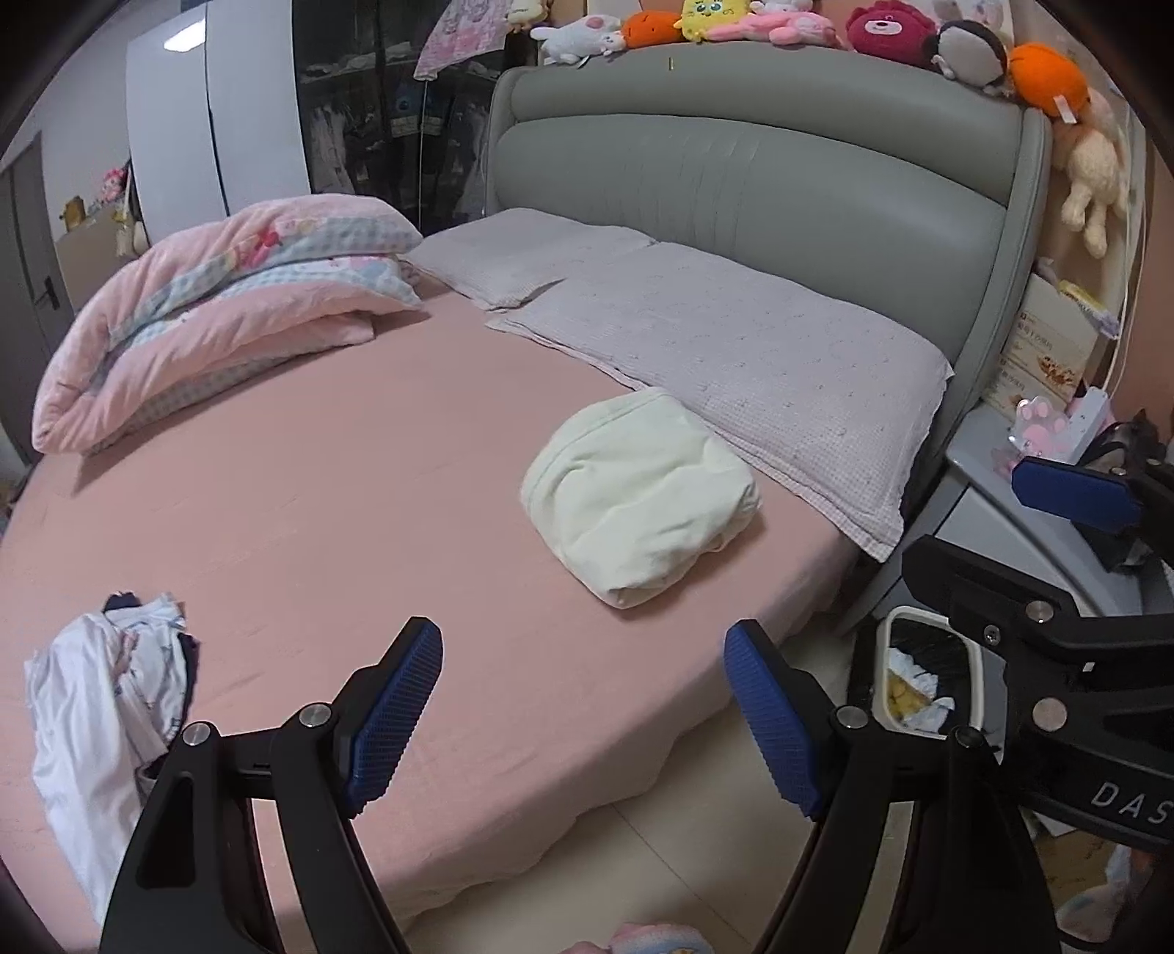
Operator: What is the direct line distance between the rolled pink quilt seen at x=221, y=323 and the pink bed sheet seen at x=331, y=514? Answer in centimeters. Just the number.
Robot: 49.6
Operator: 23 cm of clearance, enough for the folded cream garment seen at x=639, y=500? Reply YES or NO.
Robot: YES
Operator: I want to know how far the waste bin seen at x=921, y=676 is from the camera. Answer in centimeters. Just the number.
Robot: 47.4
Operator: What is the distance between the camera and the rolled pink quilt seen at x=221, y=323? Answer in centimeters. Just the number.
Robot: 54.6
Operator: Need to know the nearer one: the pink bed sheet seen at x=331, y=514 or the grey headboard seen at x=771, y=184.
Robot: pink bed sheet
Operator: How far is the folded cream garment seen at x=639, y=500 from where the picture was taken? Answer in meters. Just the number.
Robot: 0.359
